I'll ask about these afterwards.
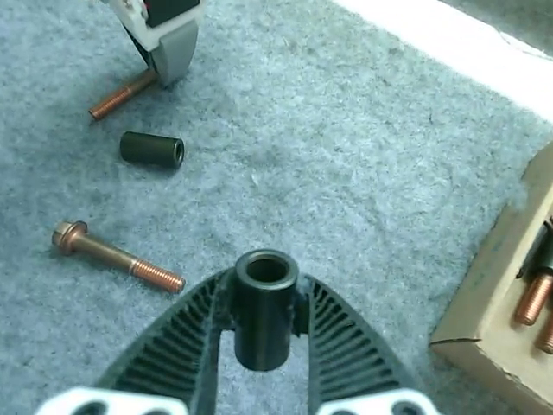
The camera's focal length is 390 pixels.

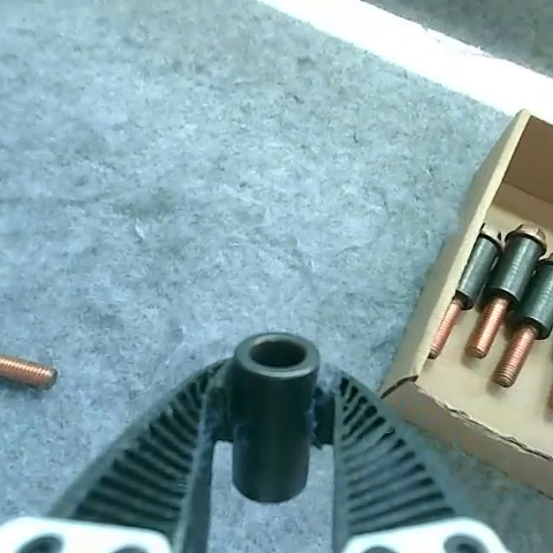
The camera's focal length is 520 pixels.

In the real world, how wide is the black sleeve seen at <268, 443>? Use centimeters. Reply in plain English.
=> Edge to edge, the black sleeve seen at <268, 443> spans 1.8 cm.
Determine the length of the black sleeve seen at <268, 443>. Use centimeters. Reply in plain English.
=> The object referred to as the black sleeve seen at <268, 443> is roughly 4.0 cm long.
